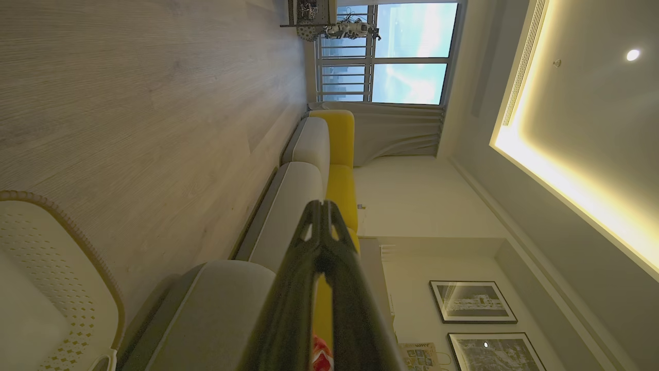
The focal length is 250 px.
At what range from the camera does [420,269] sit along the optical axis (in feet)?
8.275

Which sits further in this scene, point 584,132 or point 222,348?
point 584,132

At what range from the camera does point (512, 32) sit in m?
2.966

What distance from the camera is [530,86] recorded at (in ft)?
9.388

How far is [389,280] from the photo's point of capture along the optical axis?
2.403 m

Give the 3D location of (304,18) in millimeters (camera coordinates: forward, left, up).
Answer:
(2787, 256, 1778)

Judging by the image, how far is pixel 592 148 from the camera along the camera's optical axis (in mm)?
2124

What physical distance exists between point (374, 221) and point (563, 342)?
1788 millimetres

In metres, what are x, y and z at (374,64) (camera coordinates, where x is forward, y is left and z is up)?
(3.721, -0.700, 1.671)

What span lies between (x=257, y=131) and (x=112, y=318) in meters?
1.257

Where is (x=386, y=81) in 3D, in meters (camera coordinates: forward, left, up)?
(3.831, -0.908, 1.459)

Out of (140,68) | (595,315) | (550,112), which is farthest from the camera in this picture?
(550,112)

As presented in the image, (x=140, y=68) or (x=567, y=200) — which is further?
(x=567, y=200)

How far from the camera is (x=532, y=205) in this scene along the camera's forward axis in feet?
8.502

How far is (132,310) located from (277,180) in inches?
44.62

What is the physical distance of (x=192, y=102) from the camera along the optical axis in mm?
852

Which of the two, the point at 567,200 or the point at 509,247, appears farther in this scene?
the point at 509,247

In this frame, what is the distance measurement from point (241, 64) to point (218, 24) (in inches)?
9.92

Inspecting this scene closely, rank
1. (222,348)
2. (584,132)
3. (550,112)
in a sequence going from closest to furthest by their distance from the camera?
(222,348) < (584,132) < (550,112)

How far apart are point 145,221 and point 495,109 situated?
3.854m

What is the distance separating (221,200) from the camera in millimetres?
1061

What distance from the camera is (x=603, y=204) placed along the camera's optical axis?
2.011 m

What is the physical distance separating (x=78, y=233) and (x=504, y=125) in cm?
388.2
